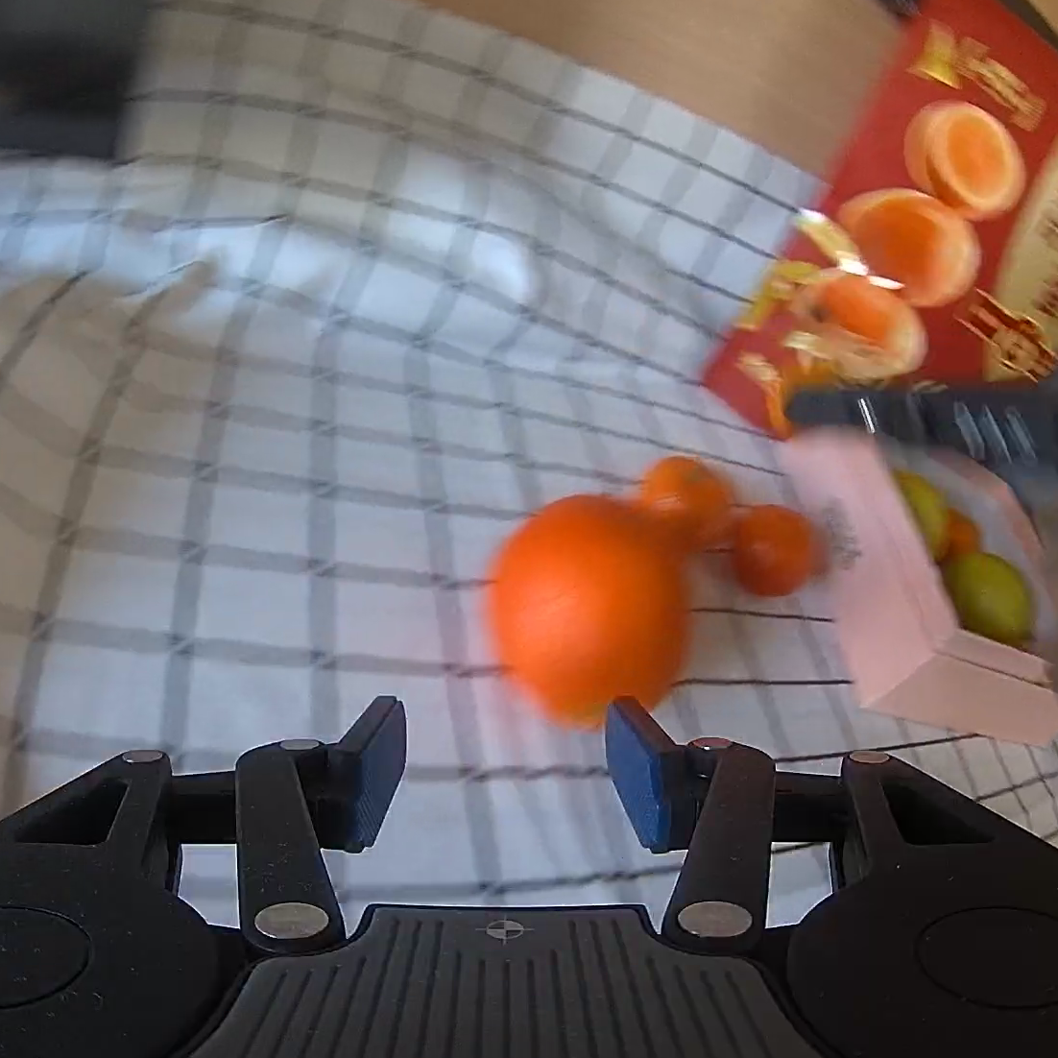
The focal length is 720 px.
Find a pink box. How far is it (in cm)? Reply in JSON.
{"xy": [913, 665], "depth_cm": 29.4}
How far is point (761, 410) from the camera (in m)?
0.461
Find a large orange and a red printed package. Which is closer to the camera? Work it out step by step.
Large orange: pixel (588, 591), depth ≈ 21.4 cm
Red printed package: pixel (988, 214), depth ≈ 33.5 cm
Comparison: 21.4 < 33.5
Answer: large orange
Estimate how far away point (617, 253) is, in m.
0.410
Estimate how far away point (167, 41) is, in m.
0.278
